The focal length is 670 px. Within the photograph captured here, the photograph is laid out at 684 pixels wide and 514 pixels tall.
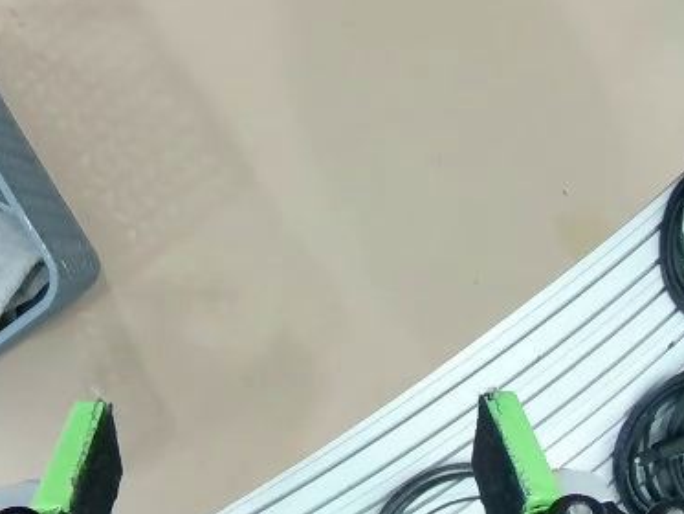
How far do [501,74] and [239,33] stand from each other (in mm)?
208

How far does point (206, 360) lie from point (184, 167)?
147 mm

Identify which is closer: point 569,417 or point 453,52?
point 453,52

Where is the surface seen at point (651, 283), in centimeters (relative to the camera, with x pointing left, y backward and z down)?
(-33.7, -66.8, 3.4)

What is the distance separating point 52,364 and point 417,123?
1.118 ft

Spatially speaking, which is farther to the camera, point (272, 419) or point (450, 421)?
point (450, 421)

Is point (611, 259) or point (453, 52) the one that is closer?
point (453, 52)

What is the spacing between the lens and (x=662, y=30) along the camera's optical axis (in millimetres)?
511

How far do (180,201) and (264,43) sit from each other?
5.40 inches

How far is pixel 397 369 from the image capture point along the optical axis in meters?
0.50

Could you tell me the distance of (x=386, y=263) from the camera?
19.67 inches

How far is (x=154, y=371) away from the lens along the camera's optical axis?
0.49m

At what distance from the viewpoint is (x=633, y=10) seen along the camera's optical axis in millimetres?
509

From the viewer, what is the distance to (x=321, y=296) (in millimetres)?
497

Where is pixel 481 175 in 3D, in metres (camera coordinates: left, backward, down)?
(-0.108, -0.503, -0.062)

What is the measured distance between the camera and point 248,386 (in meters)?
0.49

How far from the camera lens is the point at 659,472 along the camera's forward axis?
0.64 m

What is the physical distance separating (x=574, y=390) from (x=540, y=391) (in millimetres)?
41

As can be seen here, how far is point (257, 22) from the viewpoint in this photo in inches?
19.11

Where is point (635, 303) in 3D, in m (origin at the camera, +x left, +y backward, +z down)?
(-0.316, -0.668, 0.054)

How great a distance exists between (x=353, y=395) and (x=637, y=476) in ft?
1.23
